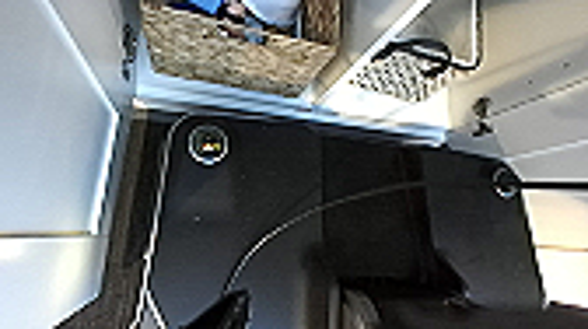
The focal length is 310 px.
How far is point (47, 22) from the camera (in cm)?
27.8
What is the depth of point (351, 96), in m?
0.77
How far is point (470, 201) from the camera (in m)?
0.56
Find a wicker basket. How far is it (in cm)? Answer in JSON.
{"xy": [274, 68], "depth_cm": 58.4}
